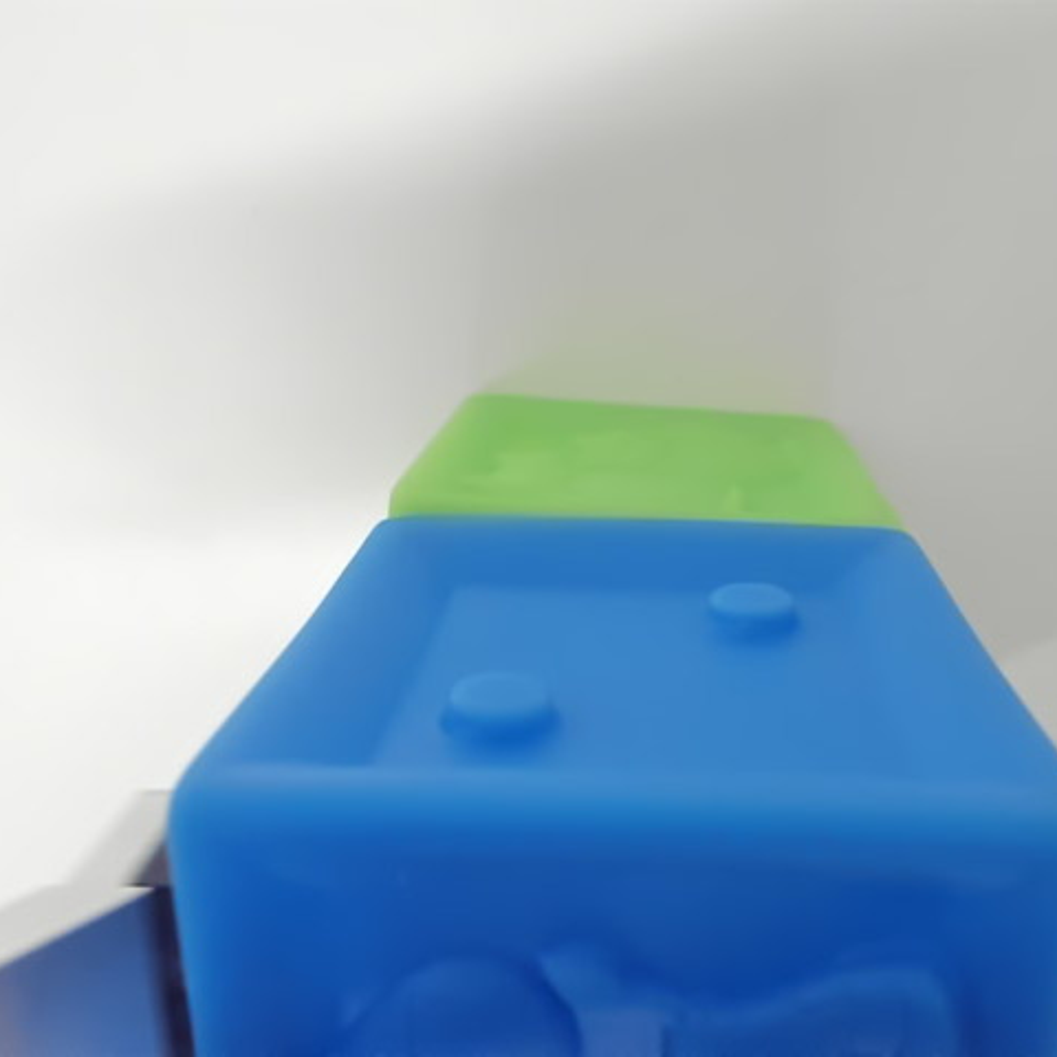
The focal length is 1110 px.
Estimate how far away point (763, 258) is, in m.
0.154
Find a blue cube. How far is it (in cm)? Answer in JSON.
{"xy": [573, 787], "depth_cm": 7.1}
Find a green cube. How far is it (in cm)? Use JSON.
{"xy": [534, 456], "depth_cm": 13.1}
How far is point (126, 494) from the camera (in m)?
0.165
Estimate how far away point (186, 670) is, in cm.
17.3
